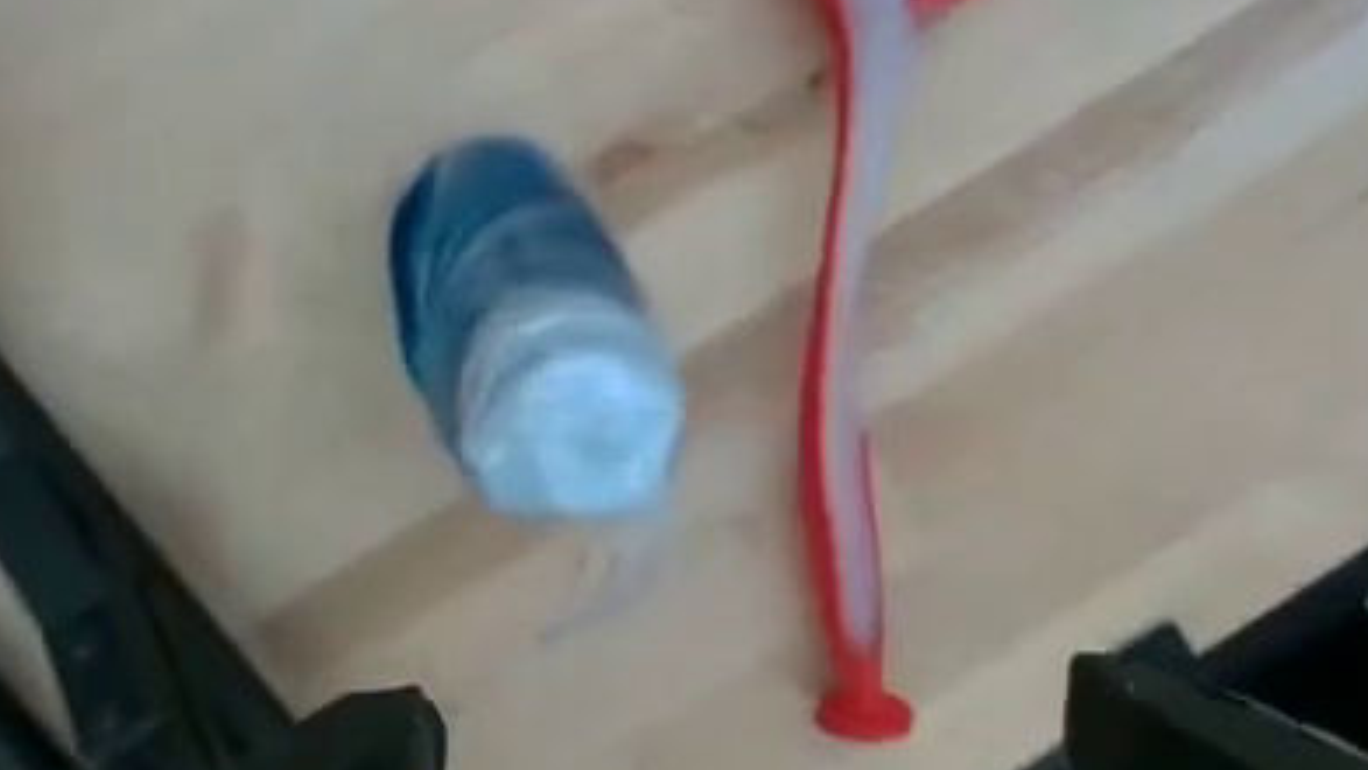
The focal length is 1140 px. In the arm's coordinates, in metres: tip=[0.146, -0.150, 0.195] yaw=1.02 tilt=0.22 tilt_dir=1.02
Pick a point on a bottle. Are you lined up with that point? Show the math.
Bottle: at (540, 362)
Going straight down, the gripper lands at: (506, 317)
Offset right in the picture ~ -0.012 m (measured parallel to the ground, though from here the point appears right of the landing spot)
Offset up in the picture ~ 0.023 m (measured parallel to the ground, though from here the point appears below the landing spot)
Picture right, in the arm's axes = (cos(yaw), sin(yaw)) = (cos(1.02), sin(1.02)) = (0.523, 0.852)
Picture up, in the arm's axes = (-sin(yaw), cos(yaw)) = (-0.852, 0.523)
Move = offset right * picture right + offset up * picture up = -0.012 * (0.523, 0.852) + 0.023 * (-0.852, 0.523) = (-0.026, 0.002) m
New position = tip + move = (0.146, -0.150) + (-0.026, 0.002) = (0.120, -0.148) m
Distance to move = sqrt((-0.026)**2 + 0.002**2) = 0.026 m
Lined up (within 0.02 m)? 0.026 >= 0.02, so no
